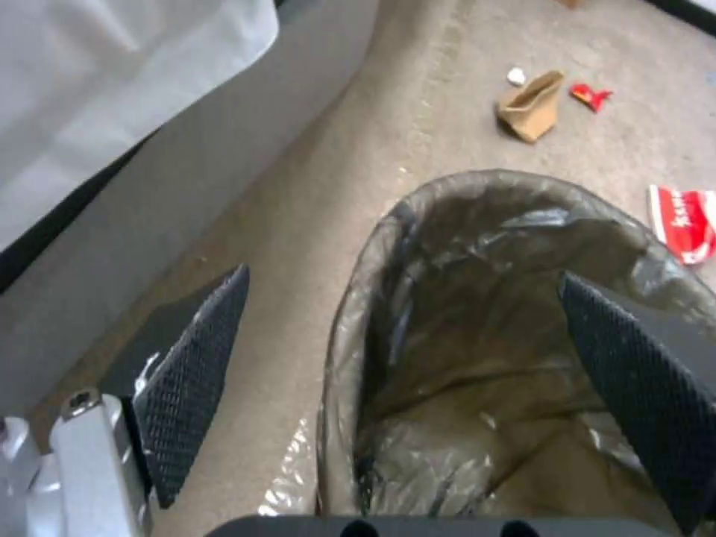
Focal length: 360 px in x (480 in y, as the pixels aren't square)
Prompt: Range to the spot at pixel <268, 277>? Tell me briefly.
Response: Depth: 43.8 cm.

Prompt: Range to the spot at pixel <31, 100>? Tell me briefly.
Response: Depth: 11.9 cm.

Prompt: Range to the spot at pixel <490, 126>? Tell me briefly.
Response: Depth: 67.9 cm.

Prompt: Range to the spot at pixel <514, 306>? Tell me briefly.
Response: Depth: 25.6 cm.

